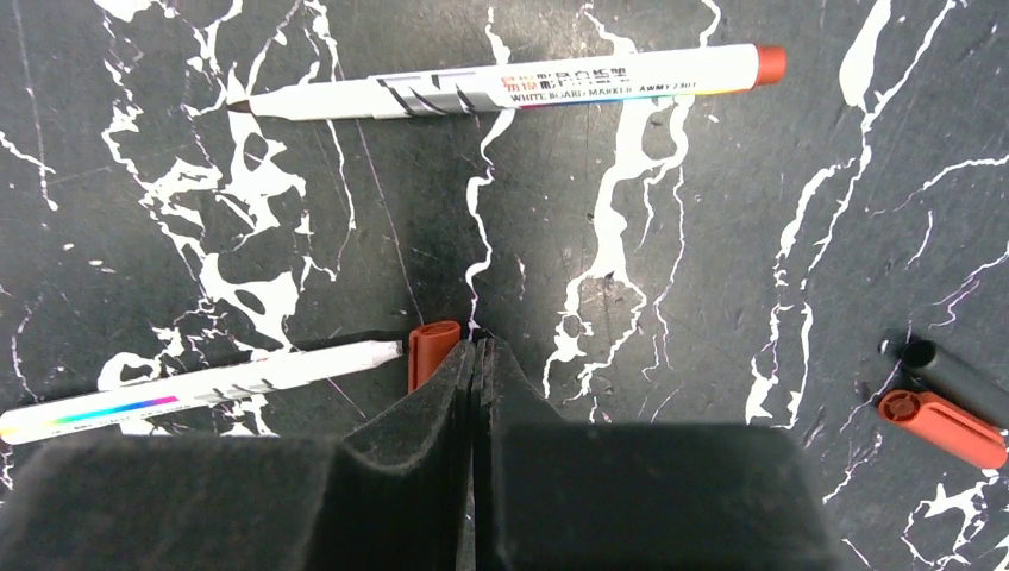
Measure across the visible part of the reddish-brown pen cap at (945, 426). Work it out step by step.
Physical size ≈ 1.4 cm
Endpoints: (935, 445), (956, 406)
Size in the image = √((956 − 935)² + (445 − 406)²) = 44 px
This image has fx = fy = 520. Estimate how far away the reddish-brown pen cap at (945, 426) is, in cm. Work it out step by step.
Distance from the camera = focal length × physical size ÷ size in the image = 520 × 1.4 ÷ 44 = 16.5 cm
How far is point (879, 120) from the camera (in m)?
0.14
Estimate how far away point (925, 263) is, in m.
0.15
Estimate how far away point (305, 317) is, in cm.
15.1
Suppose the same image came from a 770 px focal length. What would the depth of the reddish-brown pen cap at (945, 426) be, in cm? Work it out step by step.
Distance from the camera = focal length × physical size ÷ size in the image = 770 × 1.4 ÷ 44 = 24.5 cm
